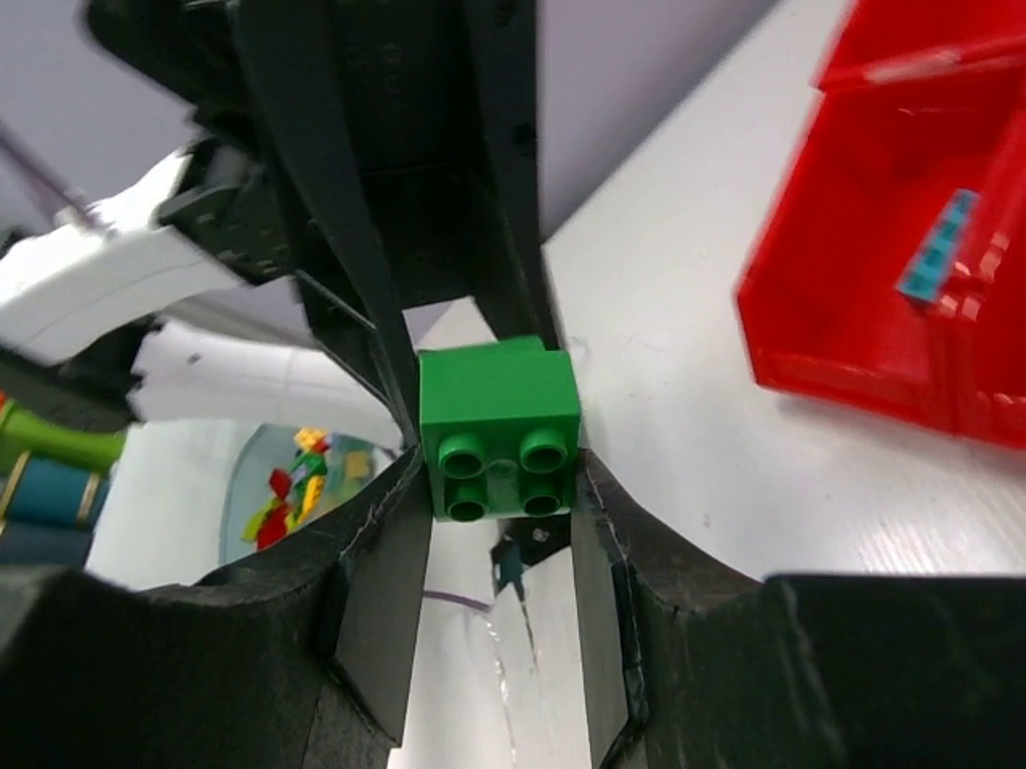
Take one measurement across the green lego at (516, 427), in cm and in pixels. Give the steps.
Real size ≈ 3.2 cm
Opposite edges: (423, 435), (579, 423)
Apparent size = √((579 - 423)² + (435 - 423)²) = 156 px
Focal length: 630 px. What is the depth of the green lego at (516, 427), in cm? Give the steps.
Distance from the camera = focal length × real size / apparent size = 630 × 3.2 / 156 = 12.9 cm
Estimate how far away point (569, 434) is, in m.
0.130
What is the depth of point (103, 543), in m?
2.044
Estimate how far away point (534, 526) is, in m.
0.542
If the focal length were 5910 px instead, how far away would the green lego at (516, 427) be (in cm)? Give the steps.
Distance from the camera = focal length × real size / apparent size = 5910 × 3.2 / 156 = 121.2 cm
